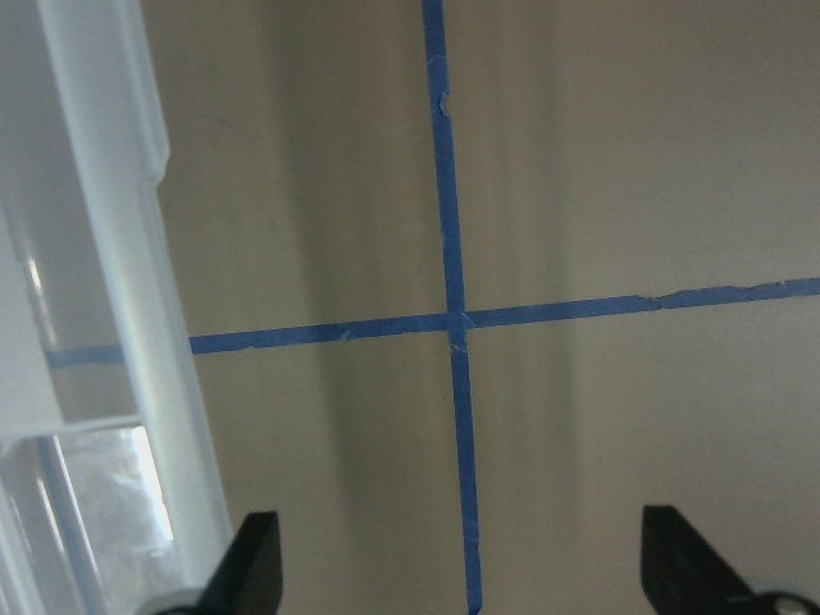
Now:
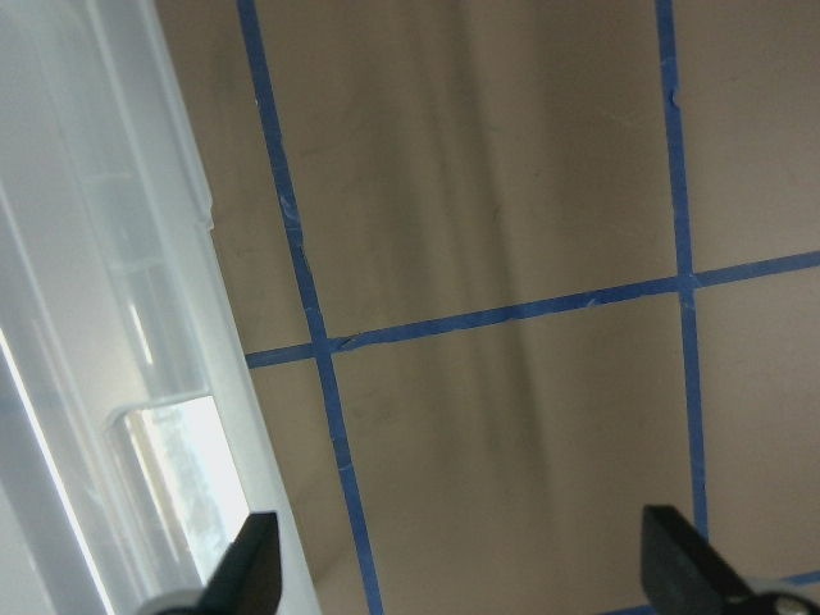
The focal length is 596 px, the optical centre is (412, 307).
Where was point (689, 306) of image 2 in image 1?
[461, 349]
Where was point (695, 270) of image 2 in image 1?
[467, 309]
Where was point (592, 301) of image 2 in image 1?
[346, 334]
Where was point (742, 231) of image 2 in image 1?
[524, 267]
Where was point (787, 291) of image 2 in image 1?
[576, 340]
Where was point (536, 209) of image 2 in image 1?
[277, 223]
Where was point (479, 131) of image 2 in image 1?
[206, 125]
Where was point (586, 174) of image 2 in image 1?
[337, 187]
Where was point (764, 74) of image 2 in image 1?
[553, 85]
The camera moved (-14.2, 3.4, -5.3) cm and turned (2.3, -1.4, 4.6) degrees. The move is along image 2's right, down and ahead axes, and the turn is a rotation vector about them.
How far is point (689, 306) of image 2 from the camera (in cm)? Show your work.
Match in image 1: (461, 349)
Lens distortion: small
With the camera's turn undone = (461, 349) rotated by (-2.3, 1.4, -4.6) degrees = (480, 369)
Shift in x = 480 − 689 = -209 px
Pixels from centre = 480 − 412 = 68 px
Depth = (focal length × move right − pixels from centre × move ahead) / shift = (596 × (-14.2) − 68 × (-5.3)) / (-209) = (-8463.2 − (-360.4)) / (-209) = -8102.8 / (-209) = 38.8 cm
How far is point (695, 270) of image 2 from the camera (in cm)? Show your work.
Match in image 1: (467, 309)
Lens distortion: small
With the camera's turn undone = (467, 309) rotated by (-2.3, 1.4, -4.6) degrees = (483, 328)
Shift in x = 483 − 695 = -212 px
Pixels from centre = 483 − 412 = 71 px
Depth = (focal length × move right − pixels from centre × move ahead) / shift = (596 × (-14.2) − 71 × (-5.3)) / (-212) = (-8463.2 − (-376.3)) / (-212) = -8086.9 / (-212) = 38.1 cm
